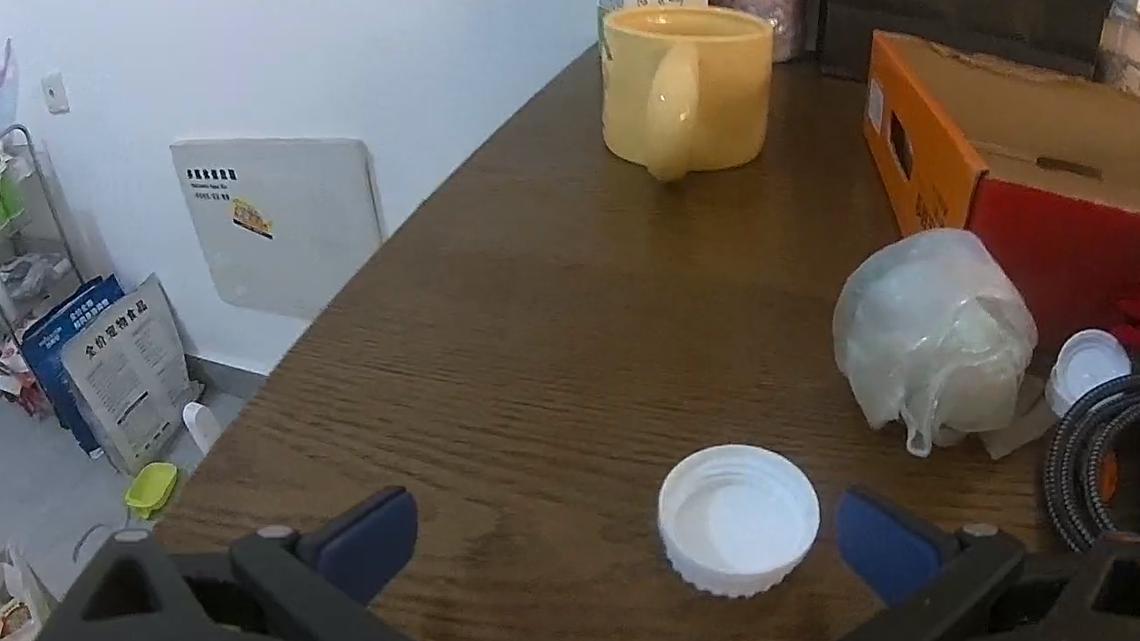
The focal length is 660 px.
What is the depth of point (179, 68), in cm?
80.7
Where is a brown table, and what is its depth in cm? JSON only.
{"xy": [546, 288], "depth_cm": 26.9}
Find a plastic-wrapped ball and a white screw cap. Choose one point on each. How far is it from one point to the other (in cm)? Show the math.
Plastic-wrapped ball: pixel (935, 332), depth ≈ 16.5 cm
White screw cap: pixel (738, 531), depth ≈ 15.8 cm
Difference in the image plane ≈ 7.4 cm
Depth difference = 16.5 − 15.8 = 0.7 cm
Straight-line distance = √(difference in the image plane² + depth difference²) = √(7.4² + 0.7²) = 7.4 cm
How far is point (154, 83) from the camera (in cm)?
83.4
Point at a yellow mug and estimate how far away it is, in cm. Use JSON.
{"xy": [684, 94], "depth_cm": 29.0}
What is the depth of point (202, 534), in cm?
16.9
